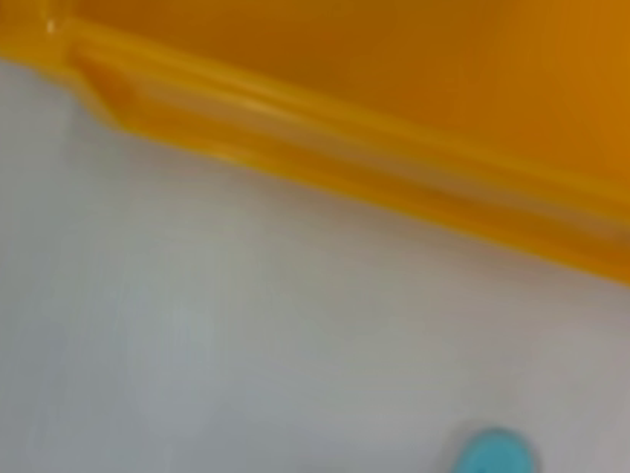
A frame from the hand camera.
(1) What's the range from the camera to the spot at [577, 297] (cm)?
Solution: 20.2
(2) Please tell me the depth of the spot at [393, 268] as seen from the camera. Use cm.
Solution: 20.0
(3) depth of the spot at [520, 248] relative to the spot at [402, 143], how much more
Use cm.
Solution: 3.0
(4) Is the spot at [430, 334] further away from the camera than the spot at [58, 78]? (Y/N)
Solution: Y
(5) Give me the depth of the spot at [418, 392]. Use cm.
Solution: 19.7
(6) Kindly provide the distance between the spot at [418, 392] and the spot at [430, 334]. Use cm.
Solution: 1.2
